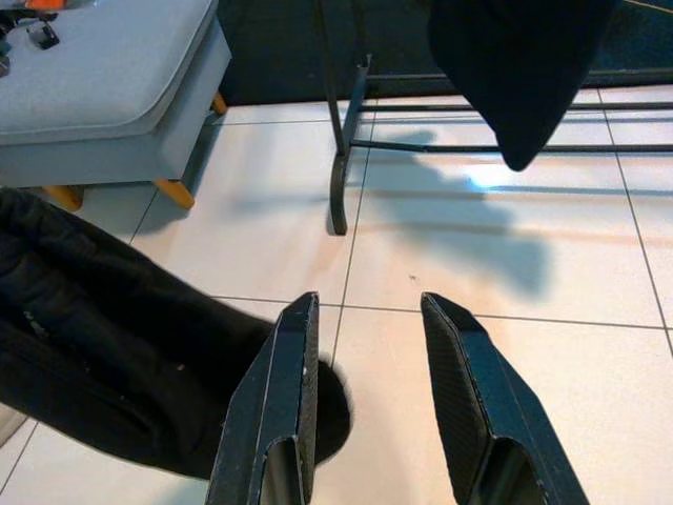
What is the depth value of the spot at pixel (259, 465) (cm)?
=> Depth: 6.4 cm.
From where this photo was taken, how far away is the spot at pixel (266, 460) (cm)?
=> Looks like 6.4 cm.
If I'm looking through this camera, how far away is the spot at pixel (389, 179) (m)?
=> Approximately 1.050 m.
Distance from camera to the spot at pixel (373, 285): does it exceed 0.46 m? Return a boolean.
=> true
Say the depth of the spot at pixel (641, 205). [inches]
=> The camera is 34.8 in from the spot at pixel (641, 205).
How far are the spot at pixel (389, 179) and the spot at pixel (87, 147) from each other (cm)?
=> Roughly 66.7 cm in a straight line.
